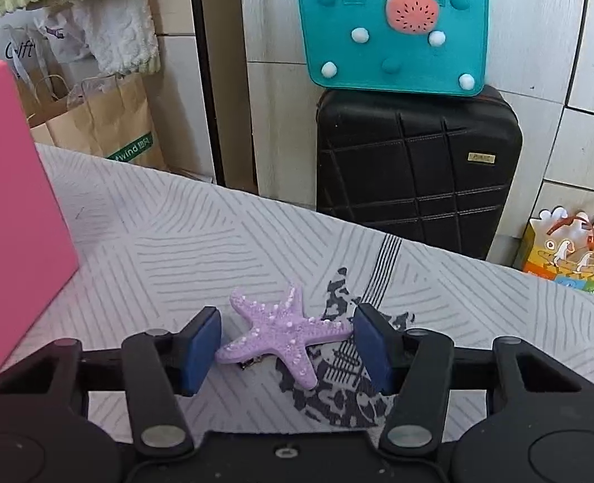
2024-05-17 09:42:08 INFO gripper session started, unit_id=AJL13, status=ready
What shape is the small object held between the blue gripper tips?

A five-armed star

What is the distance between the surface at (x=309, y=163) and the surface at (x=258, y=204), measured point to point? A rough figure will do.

788 millimeters

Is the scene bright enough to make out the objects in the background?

Yes, the lighting is bright enough to see the background objects clearly.

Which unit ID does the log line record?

The log line records the unit ID AJL13.

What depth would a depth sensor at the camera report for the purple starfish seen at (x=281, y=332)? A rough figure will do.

151 millimeters

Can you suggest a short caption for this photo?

Gripper holding a purple starfish above patterned fabric

